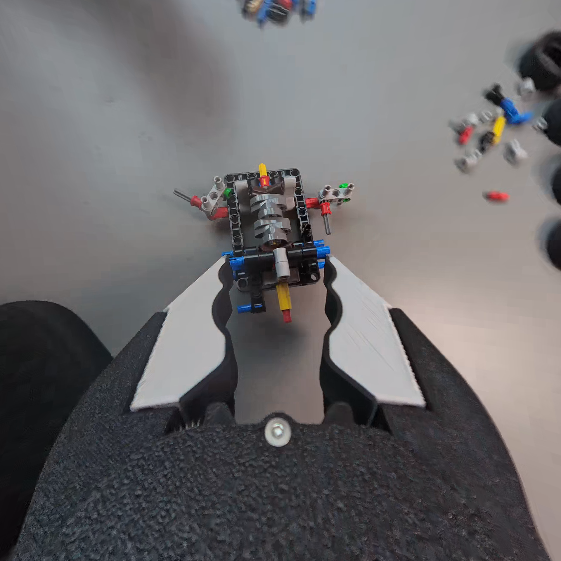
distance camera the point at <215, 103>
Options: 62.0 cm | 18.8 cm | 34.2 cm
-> 18.8 cm
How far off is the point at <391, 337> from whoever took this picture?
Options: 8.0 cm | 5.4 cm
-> 8.0 cm
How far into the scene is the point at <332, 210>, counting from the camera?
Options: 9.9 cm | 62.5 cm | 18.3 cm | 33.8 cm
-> 18.3 cm
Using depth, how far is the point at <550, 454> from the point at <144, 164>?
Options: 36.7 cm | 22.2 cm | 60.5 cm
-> 36.7 cm
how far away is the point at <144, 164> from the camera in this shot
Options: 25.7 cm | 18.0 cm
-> 18.0 cm
